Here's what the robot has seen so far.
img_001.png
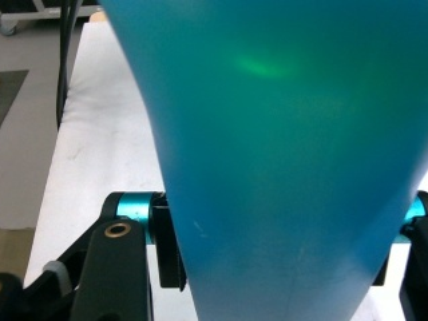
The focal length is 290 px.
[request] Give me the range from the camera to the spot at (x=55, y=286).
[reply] 6.6 cm
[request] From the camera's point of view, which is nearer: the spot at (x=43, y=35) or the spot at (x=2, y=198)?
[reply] The spot at (x=2, y=198)
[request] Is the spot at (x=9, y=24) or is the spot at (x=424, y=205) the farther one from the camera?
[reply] The spot at (x=9, y=24)
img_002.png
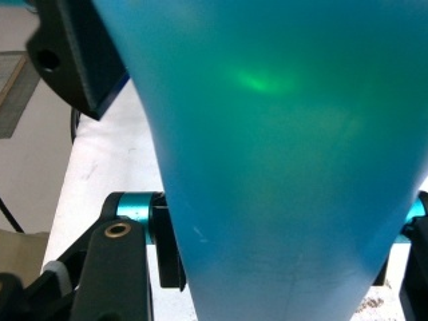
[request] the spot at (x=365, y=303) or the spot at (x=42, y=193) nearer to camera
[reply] The spot at (x=365, y=303)
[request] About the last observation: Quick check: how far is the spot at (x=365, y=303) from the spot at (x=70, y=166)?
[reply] 27.4 cm
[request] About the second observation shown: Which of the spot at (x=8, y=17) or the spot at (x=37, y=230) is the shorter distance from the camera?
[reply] The spot at (x=37, y=230)
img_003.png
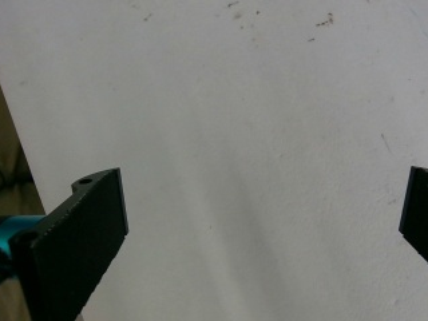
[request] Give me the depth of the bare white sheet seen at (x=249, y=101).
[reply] 20.2 cm
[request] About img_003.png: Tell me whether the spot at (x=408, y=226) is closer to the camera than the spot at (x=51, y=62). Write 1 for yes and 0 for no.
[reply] 1
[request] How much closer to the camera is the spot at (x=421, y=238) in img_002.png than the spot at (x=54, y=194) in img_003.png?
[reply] 14.2 cm
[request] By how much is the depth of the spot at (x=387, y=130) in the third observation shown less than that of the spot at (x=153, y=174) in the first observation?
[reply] 9.0 cm
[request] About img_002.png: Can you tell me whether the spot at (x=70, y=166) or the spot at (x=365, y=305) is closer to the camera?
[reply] The spot at (x=365, y=305)
